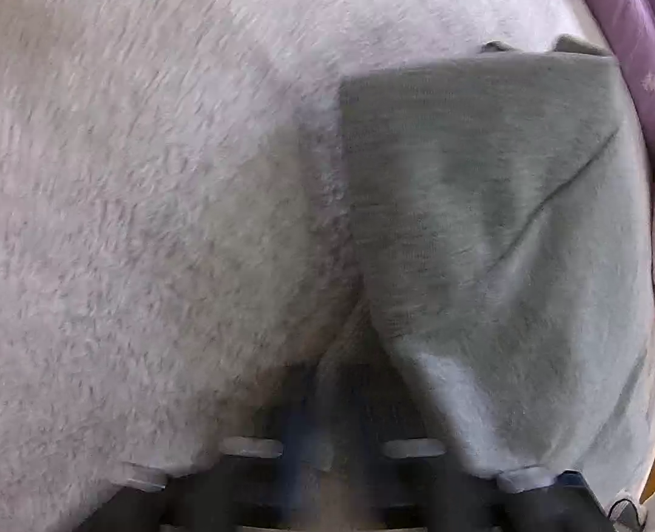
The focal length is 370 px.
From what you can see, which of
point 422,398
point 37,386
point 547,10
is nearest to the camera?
point 37,386

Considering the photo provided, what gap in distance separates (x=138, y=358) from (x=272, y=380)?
0.045m

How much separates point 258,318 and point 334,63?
9.7 centimetres

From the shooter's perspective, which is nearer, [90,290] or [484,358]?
[90,290]

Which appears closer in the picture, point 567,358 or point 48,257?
point 48,257

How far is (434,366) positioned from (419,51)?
139mm

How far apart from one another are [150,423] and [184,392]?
0.051ft

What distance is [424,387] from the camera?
11.1cm

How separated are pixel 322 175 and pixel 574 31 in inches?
15.97

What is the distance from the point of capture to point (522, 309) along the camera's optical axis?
4.58 inches

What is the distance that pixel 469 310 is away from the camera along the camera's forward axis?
0.377ft

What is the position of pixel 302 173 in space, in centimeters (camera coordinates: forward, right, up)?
(12.2, -0.9, 3.1)

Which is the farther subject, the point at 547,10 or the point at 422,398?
the point at 547,10

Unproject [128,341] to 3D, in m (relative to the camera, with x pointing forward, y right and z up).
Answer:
(0.095, -0.058, -0.021)

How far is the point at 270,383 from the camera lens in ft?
0.390

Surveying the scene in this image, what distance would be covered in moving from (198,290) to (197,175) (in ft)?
0.113

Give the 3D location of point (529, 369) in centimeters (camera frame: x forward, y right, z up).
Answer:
(12.0, 7.5, -3.8)

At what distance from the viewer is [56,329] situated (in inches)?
3.27

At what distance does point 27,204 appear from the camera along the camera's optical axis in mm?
77

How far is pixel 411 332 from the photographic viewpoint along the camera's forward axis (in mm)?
116

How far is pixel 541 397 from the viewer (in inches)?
4.82

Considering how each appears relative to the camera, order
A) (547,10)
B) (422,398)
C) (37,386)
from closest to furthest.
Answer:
(37,386), (422,398), (547,10)

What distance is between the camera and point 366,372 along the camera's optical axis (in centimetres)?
12.6
